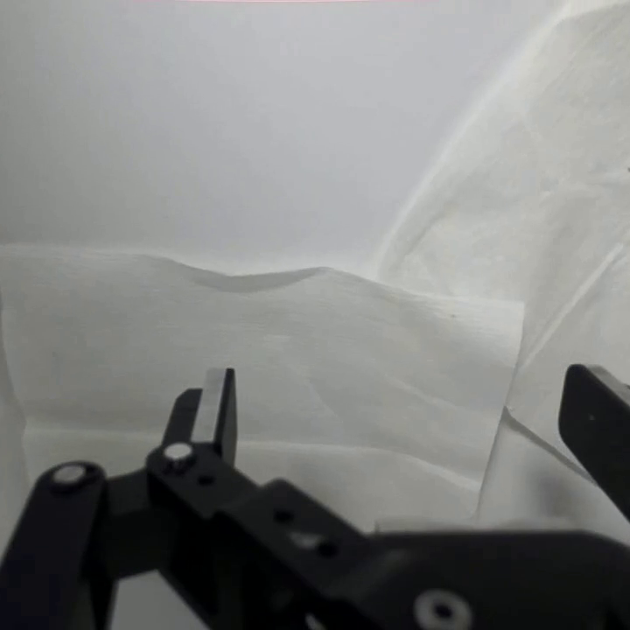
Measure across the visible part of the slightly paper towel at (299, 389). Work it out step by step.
Real size: about 20.4 cm
Edges: (4, 344), (497, 420)
Apparent size = sqrt((497 - 4)^2 + (420 - 344)^2) = 499 px
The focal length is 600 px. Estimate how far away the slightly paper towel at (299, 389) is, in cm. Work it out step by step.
Depth = focal length * real size / apparent size = 600 * 20.4 / 499 = 24.5 cm
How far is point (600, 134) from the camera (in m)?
0.197
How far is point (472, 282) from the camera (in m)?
0.219
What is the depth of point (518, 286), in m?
0.218
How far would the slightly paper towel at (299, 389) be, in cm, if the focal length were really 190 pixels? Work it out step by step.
Depth = focal length * real size / apparent size = 190 * 20.4 / 499 = 7.8 cm
